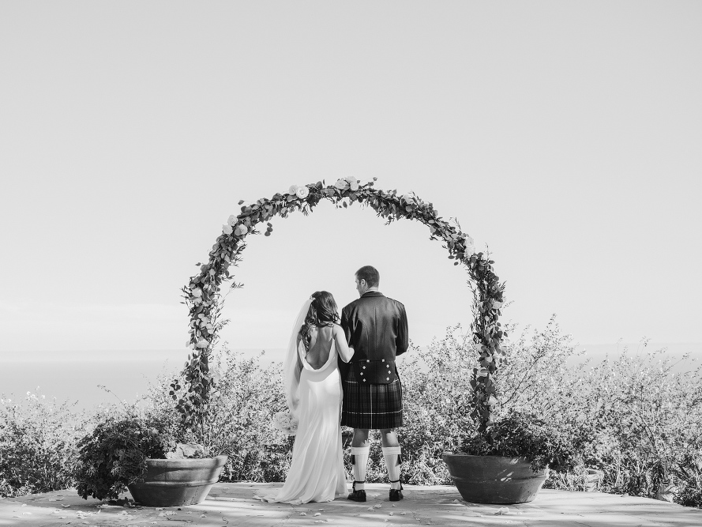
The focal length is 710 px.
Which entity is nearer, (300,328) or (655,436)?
(300,328)

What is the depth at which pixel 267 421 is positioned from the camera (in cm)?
826

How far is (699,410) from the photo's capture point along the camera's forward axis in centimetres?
799

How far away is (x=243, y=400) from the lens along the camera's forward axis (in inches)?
333

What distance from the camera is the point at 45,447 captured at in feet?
25.0

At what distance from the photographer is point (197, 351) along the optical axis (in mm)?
6263

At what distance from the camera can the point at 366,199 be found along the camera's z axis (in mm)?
6557

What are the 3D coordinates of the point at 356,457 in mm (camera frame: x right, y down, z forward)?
(46, 1628, 5958)

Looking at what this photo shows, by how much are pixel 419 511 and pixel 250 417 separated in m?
3.10

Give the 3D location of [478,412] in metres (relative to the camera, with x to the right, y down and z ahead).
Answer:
(1.12, 1.30, 6.25)

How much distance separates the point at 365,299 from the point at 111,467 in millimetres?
2438

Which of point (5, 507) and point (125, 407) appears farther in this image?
point (125, 407)

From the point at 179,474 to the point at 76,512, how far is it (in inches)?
32.9

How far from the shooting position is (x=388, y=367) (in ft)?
19.6

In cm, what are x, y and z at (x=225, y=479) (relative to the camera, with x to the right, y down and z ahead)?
(-135, 232, 760)

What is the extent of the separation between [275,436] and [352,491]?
7.27ft

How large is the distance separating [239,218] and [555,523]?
142 inches

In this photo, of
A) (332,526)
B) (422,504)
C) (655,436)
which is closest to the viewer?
(332,526)

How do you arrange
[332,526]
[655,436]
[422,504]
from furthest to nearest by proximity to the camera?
[655,436], [422,504], [332,526]

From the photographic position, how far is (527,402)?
8.05m

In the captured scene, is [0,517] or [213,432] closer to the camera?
[0,517]

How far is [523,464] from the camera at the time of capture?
5.78 metres

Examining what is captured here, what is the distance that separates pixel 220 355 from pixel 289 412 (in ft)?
7.88
